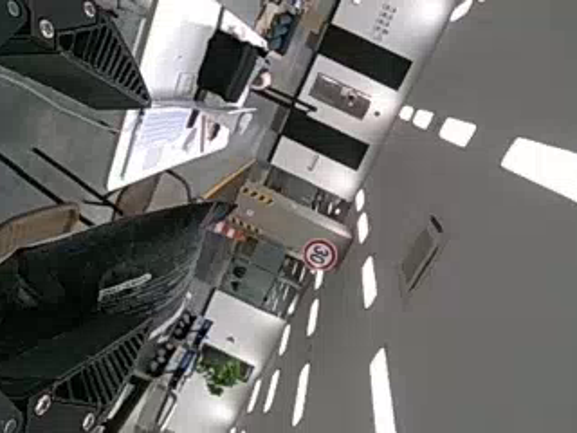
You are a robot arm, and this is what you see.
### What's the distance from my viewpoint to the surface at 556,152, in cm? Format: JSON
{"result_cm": 265.3}

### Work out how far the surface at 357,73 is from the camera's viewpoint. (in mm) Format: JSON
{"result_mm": 8869}

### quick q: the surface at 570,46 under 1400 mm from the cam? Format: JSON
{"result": false}

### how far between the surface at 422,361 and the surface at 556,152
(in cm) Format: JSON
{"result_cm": 185.5}

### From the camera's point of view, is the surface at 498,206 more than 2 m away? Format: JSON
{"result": true}

